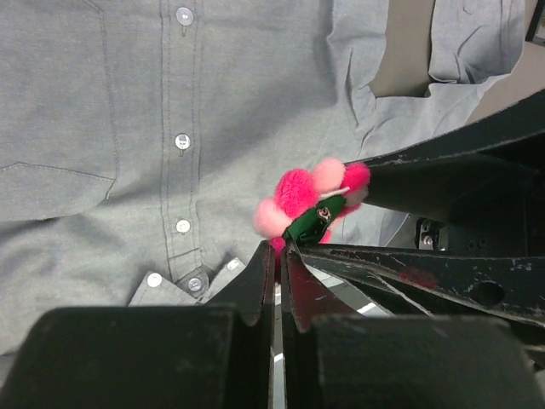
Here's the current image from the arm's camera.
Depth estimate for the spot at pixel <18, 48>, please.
196 millimeters.
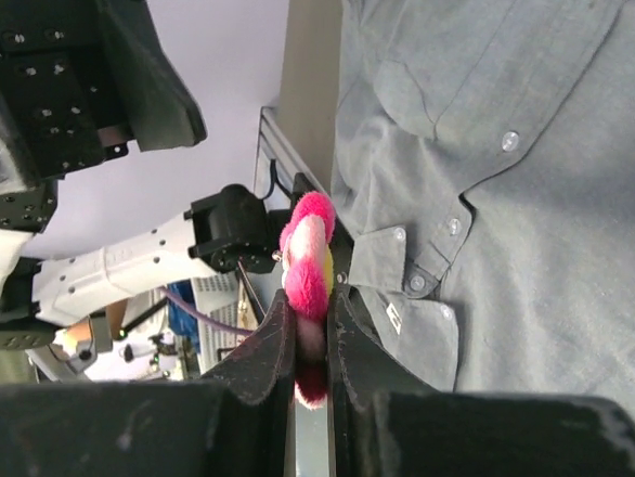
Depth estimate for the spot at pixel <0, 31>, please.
173 millimeters.
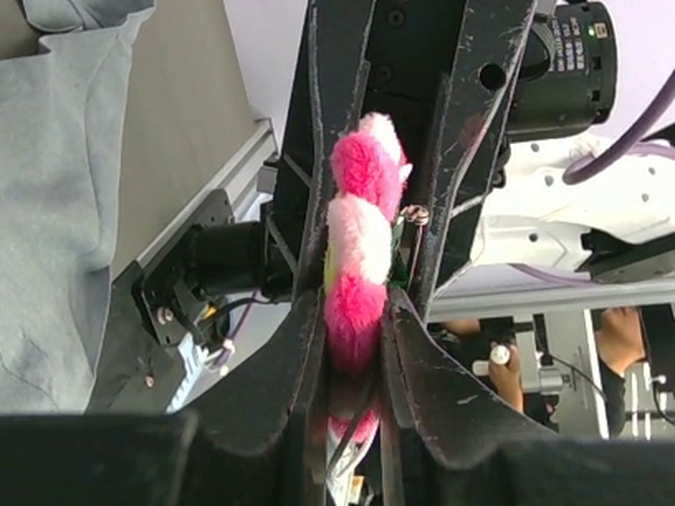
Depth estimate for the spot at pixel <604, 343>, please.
1029 millimeters.
